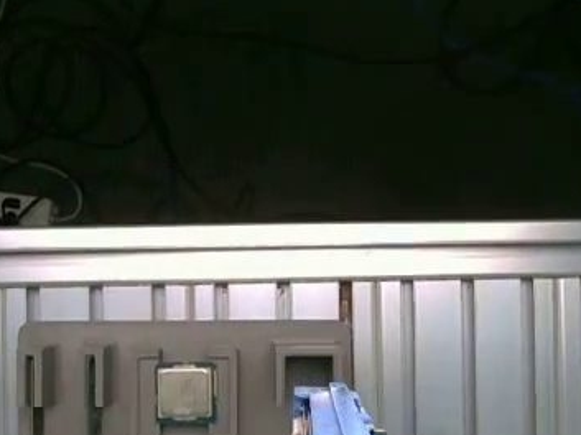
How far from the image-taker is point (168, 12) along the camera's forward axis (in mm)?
1297

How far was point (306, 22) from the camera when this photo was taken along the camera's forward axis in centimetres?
129.6

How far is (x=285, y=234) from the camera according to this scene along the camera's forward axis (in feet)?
1.38

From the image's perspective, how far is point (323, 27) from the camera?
1296mm

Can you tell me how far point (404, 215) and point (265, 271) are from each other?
88.1 centimetres

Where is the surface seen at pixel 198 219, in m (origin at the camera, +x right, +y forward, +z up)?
(-0.175, 1.259, -0.007)

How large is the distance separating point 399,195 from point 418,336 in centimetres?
87.2

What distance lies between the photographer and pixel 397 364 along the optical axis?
412 millimetres

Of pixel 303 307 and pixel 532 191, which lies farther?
pixel 532 191

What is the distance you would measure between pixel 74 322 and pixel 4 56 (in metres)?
1.05

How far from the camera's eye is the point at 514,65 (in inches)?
51.02

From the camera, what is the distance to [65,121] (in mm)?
1279

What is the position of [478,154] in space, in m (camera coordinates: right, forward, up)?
(0.367, 1.280, 0.122)

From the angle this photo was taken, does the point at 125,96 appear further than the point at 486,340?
Yes

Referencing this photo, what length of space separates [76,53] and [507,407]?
1127 millimetres

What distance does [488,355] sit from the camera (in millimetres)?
414
